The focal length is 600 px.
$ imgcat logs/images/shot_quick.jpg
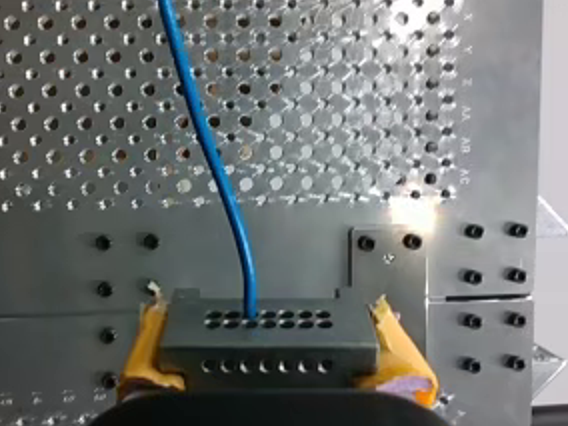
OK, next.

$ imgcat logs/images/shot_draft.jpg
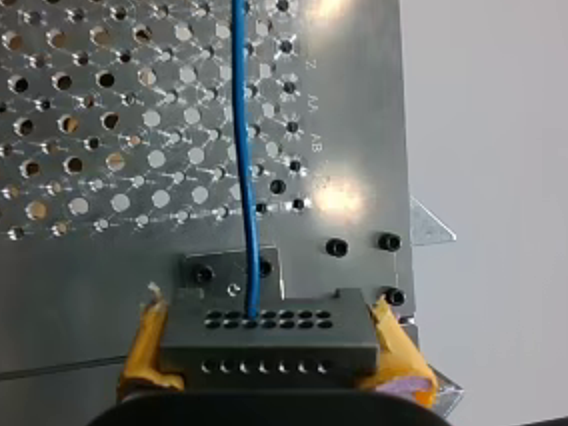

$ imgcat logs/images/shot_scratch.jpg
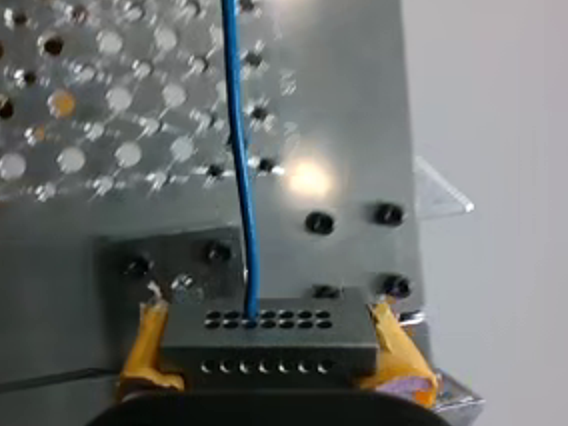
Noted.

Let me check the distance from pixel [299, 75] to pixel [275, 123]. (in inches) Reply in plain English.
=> That's roughly 0.8 in.
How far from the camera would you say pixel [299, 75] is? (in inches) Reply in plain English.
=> About 9.2 in.
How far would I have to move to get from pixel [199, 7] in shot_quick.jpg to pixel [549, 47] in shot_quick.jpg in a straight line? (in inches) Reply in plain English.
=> About 9.0 in, straight-line.
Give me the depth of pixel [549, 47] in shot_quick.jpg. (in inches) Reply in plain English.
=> Close to 16.1 in.
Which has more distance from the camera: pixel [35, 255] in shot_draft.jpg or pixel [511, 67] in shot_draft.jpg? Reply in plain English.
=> My answer is pixel [511, 67] in shot_draft.jpg.
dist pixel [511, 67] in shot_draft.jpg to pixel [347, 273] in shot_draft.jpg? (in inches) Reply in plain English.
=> roughly 5.9 in
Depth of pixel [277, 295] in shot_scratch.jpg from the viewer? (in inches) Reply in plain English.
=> The depth is 9.3 in.
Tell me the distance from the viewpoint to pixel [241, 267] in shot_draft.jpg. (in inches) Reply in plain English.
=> Close to 12.1 in.
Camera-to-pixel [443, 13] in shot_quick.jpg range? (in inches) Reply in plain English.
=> 15.4 in.
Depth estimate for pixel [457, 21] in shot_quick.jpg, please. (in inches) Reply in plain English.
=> It's 15.5 in away.
